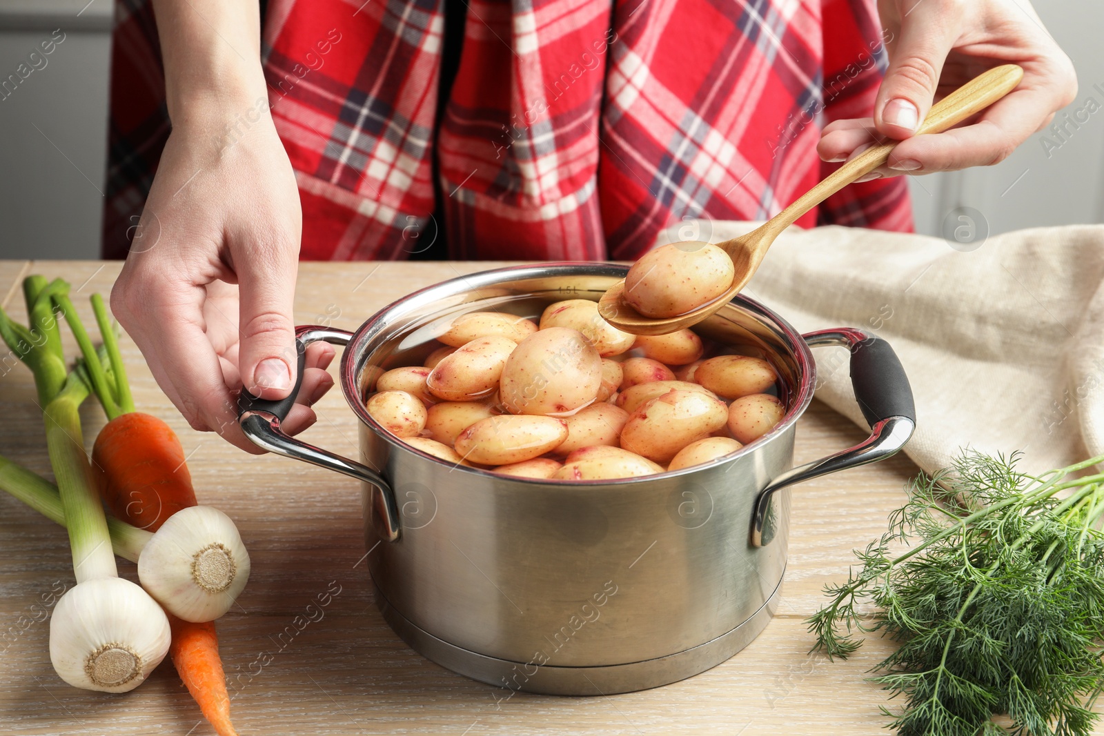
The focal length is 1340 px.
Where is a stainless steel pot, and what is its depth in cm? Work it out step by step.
Position in the image: (588, 534)
Endpoints: (262, 446), (902, 446)
Size in pixels = 902 − 262 = 640 px
Real size ≈ 27.9 cm
Distance from the camera = focal length × real size / size in pixels = 1340 × 27.9 / 640 = 58.4 cm
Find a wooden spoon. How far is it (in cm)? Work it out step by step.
Position in the image: (811, 200)
Endpoints: (618, 329), (1019, 67)
Size in pixels = √((1019 − 618)² + (329 − 67)²) = 479 px
Real size ≈ 24.4 cm
Distance from the camera = focal length × real size / size in pixels = 1340 × 24.4 / 479 = 68.3 cm
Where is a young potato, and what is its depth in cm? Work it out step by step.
Position in the image: (510, 438)
Endpoints: (456, 446), (566, 430)
Size in pixels = √((566 − 456)² + (446 − 430)²) = 111 px
Real size ≈ 4.9 cm
Distance from the camera = focal length × real size / size in pixels = 1340 × 4.9 / 111 = 59.2 cm
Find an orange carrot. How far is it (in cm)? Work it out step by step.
Position in the image: (141, 470)
Endpoints: (119, 415), (163, 522)
Size in pixels = √((163 − 119)² + (522 − 415)²) = 116 px
Real size ≈ 6.0 cm
Distance from the camera = focal length × real size / size in pixels = 1340 × 6.0 / 116 = 69.3 cm
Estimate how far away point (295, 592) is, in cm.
66.2
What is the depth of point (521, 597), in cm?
56.9
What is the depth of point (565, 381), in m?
0.608
